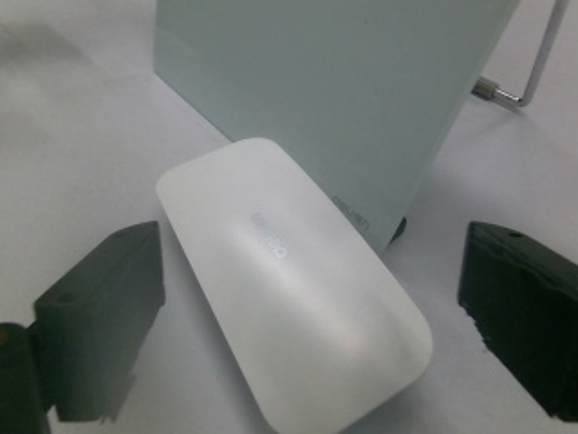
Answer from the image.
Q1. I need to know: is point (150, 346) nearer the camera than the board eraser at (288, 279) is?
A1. Nope

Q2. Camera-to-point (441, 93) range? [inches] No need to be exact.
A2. 5 inches

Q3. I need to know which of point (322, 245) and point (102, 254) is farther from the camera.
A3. Point (322, 245)

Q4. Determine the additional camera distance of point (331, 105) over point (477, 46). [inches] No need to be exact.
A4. 2 inches

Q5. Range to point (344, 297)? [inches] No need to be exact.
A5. 5 inches

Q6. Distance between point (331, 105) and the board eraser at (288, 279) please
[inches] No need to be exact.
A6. 3 inches

